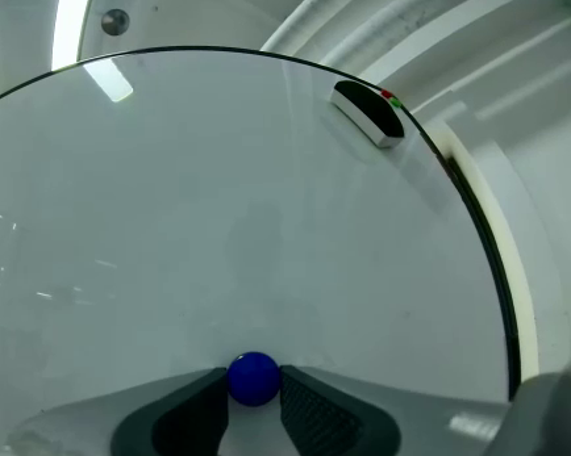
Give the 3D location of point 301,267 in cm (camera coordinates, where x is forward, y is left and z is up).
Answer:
(13.2, -1.1, -2.6)

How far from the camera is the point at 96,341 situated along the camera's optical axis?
0.218ft

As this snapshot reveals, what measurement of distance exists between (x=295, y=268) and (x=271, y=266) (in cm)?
1.6

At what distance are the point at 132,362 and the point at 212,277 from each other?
0.067 m

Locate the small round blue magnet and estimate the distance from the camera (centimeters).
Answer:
(255, 377), 8.5 centimeters

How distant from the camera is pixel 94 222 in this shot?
3.85 inches

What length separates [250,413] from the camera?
78 millimetres

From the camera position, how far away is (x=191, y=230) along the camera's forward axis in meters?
0.119

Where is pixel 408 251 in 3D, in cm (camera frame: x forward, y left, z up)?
(17.9, -11.7, -1.9)

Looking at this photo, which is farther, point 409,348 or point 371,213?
point 371,213

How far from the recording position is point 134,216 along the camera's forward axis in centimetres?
11.0

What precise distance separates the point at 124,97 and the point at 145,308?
245 mm

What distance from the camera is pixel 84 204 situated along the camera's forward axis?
0.331 ft

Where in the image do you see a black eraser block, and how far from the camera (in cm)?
(367, 113), 25.3 cm

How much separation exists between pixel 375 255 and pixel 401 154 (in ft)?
0.652

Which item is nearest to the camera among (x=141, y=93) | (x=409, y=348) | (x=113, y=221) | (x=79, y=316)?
(x=79, y=316)

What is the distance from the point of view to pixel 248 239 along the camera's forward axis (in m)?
0.129

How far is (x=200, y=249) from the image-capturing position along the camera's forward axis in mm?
115

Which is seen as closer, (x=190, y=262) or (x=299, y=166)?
(x=190, y=262)
